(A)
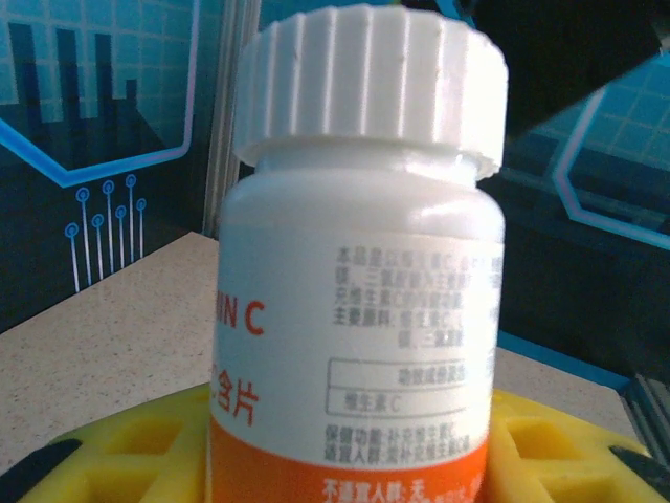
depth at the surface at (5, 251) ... 39.7 cm
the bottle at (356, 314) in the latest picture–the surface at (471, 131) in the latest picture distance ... 2.8 cm
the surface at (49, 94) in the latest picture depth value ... 38.8 cm
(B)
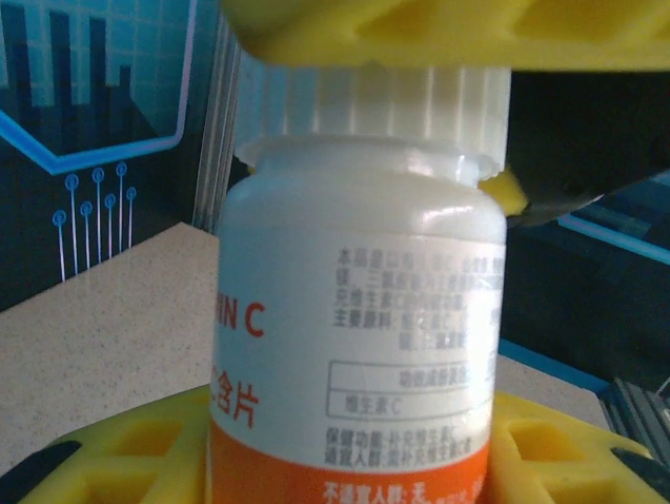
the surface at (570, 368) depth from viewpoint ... 64.5 cm
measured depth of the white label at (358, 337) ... 5.0 cm
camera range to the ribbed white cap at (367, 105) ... 5.2 cm
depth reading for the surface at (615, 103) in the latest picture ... 8.4 cm
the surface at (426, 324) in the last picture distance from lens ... 5.1 cm
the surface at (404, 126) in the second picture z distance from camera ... 5.2 cm
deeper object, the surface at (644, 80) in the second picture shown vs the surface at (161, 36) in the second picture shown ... The surface at (161, 36) in the second picture shown
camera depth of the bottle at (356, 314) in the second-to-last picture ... 4.7 cm
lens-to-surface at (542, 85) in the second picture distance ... 9.8 cm
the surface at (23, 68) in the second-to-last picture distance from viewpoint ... 35.9 cm
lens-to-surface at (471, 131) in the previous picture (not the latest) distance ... 5.3 cm
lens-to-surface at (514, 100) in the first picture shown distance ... 14.1 cm
